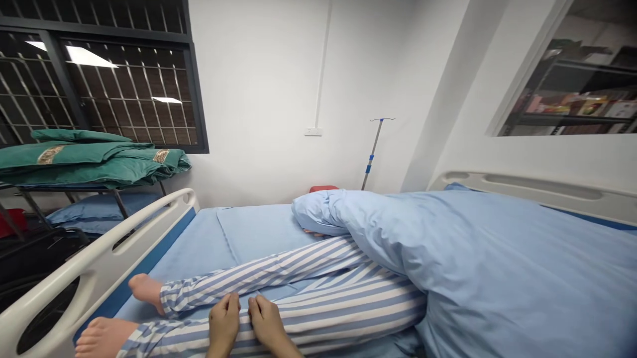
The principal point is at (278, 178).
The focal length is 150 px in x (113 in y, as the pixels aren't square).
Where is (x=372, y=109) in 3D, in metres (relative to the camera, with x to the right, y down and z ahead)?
(0.775, -0.757, 1.276)

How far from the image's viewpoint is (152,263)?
0.613 m

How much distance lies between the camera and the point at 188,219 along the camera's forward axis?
93.6 cm

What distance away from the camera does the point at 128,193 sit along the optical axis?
150.3cm

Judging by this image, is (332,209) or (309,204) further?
(309,204)

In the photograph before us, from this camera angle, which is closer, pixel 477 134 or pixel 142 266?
pixel 142 266

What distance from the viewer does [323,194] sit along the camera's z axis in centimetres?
82.4

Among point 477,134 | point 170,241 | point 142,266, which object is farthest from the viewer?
point 477,134

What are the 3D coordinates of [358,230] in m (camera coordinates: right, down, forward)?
(0.272, 0.233, 0.528)

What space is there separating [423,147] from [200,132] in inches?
75.89

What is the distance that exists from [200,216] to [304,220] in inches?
26.88

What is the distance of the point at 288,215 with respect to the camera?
3.316 ft

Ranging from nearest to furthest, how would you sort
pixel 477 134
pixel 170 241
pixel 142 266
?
pixel 142 266
pixel 170 241
pixel 477 134

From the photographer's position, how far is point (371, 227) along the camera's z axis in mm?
510

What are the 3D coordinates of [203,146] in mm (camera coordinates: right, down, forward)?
(-696, -397, 1429)

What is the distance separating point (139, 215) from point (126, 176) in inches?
19.34

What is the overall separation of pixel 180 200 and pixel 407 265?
0.990m

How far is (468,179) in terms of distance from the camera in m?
1.255

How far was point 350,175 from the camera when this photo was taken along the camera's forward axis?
68.52 inches

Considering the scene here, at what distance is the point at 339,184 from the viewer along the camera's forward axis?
6.355ft

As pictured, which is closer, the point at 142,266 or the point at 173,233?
the point at 142,266

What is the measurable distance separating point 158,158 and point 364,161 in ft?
5.823

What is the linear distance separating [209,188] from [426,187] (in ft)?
7.473
